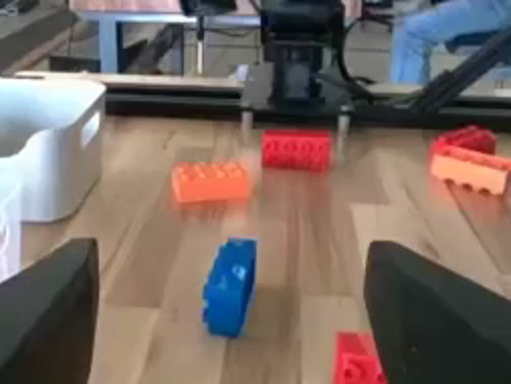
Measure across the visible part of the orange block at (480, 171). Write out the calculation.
Physical size ≈ 6.6 cm
Endpoints: (432, 159), (510, 179)
Apparent size = √((510 − 432)² + (179 − 159)²) = 81 px
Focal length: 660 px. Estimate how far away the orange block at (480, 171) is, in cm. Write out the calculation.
Depth = focal length × physical size ÷ apparent size = 660 × 6.6 ÷ 81 = 53.8 cm
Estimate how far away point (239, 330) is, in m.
0.379
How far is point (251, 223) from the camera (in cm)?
51.0
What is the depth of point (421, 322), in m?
0.089
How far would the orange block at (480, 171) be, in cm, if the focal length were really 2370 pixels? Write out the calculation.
Depth = focal length × physical size ÷ apparent size = 2370 × 6.6 ÷ 81 = 193.1 cm
